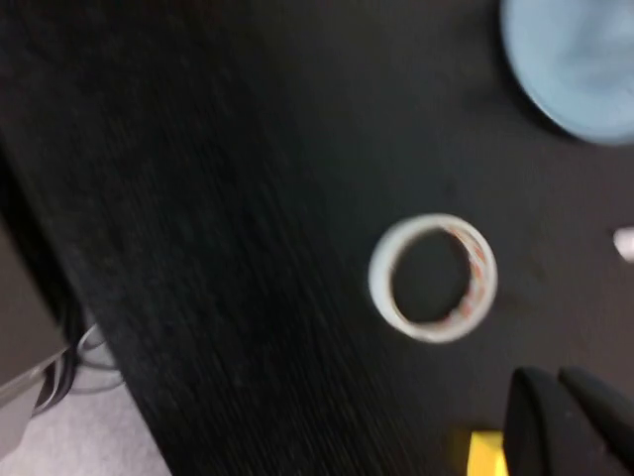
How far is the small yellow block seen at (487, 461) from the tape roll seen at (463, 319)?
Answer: 11.2 cm
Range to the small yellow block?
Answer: 47.0 cm
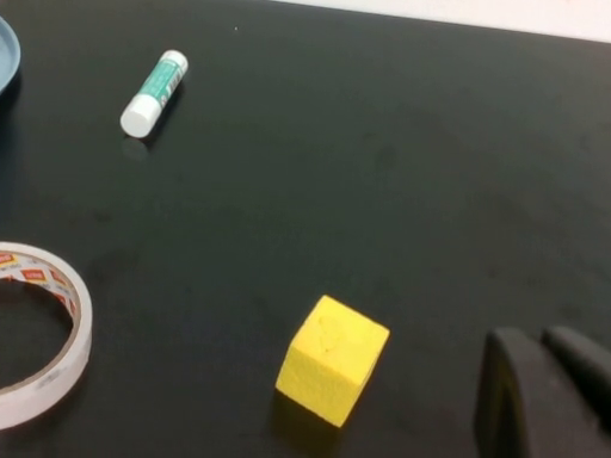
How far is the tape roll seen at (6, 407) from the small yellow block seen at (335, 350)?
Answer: 14.9 cm
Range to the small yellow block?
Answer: 33.8 cm
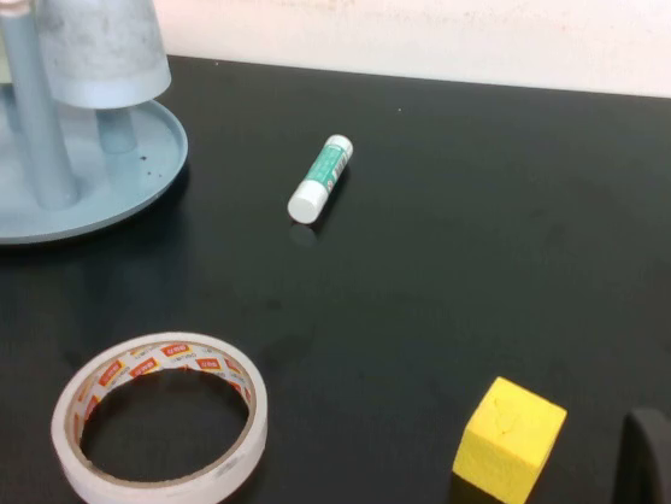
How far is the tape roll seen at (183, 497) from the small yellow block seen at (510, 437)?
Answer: 14.8 cm
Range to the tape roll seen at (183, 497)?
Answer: 31.9 cm
